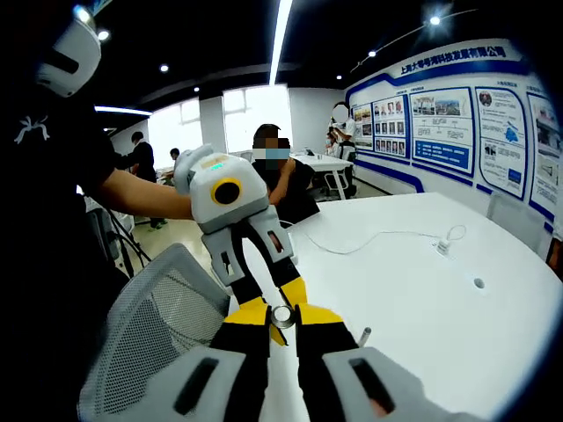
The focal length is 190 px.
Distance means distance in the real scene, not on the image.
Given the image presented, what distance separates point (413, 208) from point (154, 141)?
228.14 inches

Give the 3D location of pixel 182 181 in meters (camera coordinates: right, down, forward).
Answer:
(-0.096, -0.034, 0.153)

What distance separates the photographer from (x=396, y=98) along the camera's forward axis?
87.21 inches

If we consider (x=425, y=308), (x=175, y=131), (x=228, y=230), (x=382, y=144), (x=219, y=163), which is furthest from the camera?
(x=175, y=131)

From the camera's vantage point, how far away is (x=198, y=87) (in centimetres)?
338.6

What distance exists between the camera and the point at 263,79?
3.681 meters

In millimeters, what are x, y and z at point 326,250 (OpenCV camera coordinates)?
(118, 91, 503)

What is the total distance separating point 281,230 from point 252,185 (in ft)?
0.174

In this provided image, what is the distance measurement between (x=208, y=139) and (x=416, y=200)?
477.0cm

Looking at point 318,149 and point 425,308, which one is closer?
point 425,308

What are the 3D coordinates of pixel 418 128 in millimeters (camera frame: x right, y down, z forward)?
(1967, -1309, 1972)

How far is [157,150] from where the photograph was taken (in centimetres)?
408.5

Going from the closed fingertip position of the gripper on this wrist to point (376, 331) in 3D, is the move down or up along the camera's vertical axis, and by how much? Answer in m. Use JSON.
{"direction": "down", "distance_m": 0.135}

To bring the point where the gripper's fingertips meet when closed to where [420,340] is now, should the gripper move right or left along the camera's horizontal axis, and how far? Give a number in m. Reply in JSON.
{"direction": "right", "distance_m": 0.230}

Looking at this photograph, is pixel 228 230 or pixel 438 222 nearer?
pixel 228 230

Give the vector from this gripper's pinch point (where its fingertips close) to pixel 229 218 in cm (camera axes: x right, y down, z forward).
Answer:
(-5.8, -6.1, 5.1)

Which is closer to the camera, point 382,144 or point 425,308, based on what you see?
point 425,308

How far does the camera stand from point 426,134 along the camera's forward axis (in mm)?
1846

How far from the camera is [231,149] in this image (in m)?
4.410

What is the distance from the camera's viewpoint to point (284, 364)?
21.8 cm

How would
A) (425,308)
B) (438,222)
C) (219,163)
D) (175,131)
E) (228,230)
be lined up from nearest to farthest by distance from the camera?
(219,163) → (228,230) → (425,308) → (438,222) → (175,131)

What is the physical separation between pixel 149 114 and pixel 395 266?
20.036 feet

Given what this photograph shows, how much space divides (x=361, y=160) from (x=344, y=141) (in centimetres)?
175.3

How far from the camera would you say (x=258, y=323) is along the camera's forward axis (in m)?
0.078

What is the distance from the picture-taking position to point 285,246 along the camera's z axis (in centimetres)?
17.2

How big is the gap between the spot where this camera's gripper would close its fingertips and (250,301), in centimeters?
4.0

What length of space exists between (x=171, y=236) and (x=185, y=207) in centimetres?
261.6
